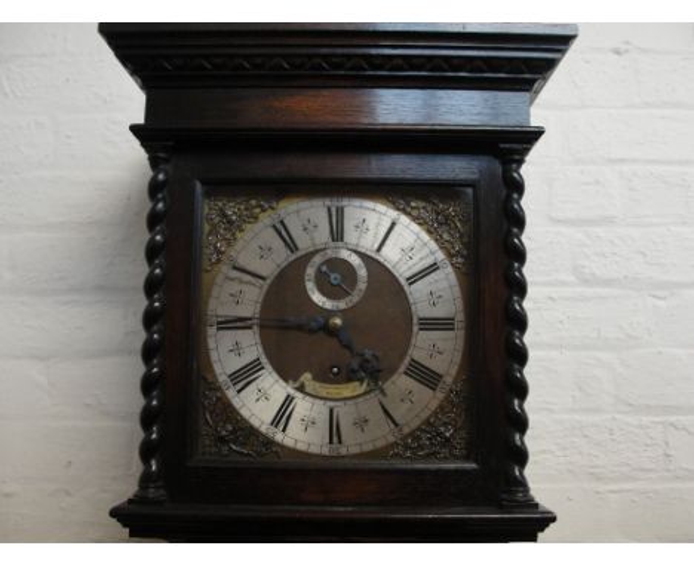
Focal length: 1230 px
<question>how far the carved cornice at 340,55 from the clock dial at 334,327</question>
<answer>approximately 0.27 meters</answer>
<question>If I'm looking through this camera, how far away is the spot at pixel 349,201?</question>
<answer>approximately 1.27 meters</answer>
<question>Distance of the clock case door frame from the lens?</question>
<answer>approximately 1.22 meters</answer>
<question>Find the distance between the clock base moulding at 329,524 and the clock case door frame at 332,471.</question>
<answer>approximately 0.05 meters</answer>
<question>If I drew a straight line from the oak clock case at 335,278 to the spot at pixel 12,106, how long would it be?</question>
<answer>approximately 0.51 meters</answer>
